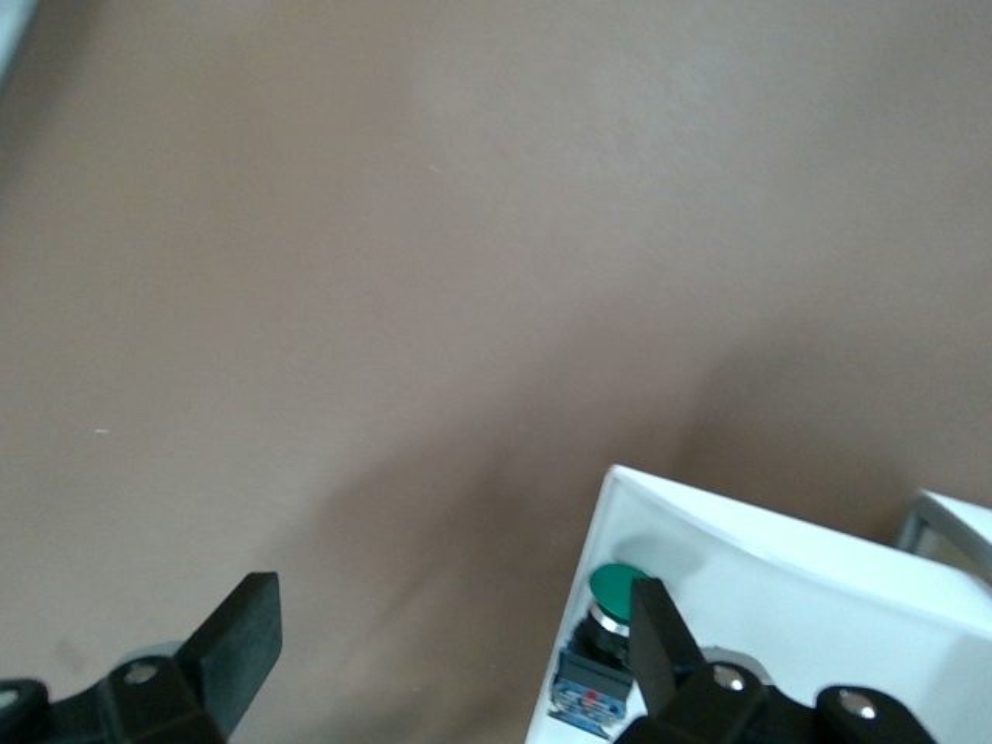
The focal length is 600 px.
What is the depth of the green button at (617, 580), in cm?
29.4
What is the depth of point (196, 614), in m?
0.464
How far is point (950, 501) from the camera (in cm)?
32.2
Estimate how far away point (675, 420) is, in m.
0.357
